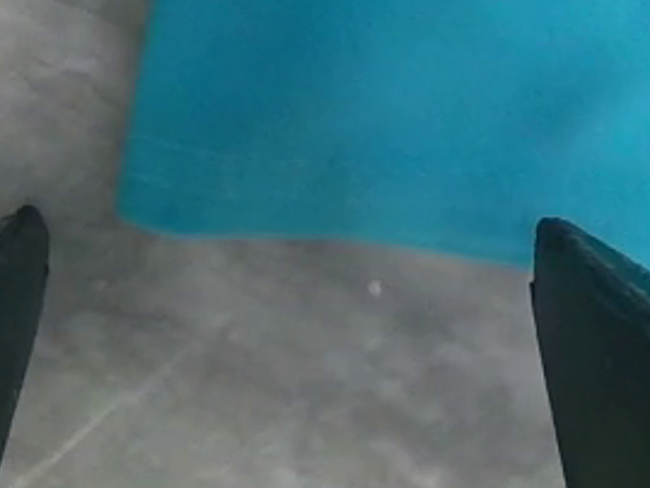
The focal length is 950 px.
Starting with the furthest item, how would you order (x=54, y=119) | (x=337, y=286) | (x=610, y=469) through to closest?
(x=337, y=286), (x=54, y=119), (x=610, y=469)

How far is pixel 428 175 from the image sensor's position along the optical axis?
155 mm

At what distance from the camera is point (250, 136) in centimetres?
14.7

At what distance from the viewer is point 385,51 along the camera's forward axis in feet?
0.465

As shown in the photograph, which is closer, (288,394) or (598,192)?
(598,192)

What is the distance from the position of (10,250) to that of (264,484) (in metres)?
0.081

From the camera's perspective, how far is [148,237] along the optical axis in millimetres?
157

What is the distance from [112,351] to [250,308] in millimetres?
25

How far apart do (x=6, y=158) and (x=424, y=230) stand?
6.9cm

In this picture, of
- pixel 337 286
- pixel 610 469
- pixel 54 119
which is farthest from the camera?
pixel 337 286

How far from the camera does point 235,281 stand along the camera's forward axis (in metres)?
0.164

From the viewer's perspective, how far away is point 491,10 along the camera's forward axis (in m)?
0.140

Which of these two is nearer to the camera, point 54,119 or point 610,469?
point 610,469

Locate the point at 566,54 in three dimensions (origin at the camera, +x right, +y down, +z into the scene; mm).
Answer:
(38, -30, 145)

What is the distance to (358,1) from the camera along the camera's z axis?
137 mm

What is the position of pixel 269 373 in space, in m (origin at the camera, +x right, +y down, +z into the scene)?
(-0.010, 0.023, 0.177)

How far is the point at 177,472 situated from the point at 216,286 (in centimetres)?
4.5

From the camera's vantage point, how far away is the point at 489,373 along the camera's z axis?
0.605ft

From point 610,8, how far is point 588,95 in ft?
0.048

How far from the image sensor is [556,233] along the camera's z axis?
13.7cm

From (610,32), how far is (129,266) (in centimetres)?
8.6

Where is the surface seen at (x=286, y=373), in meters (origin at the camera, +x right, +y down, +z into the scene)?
(-0.007, 0.023, 0.177)
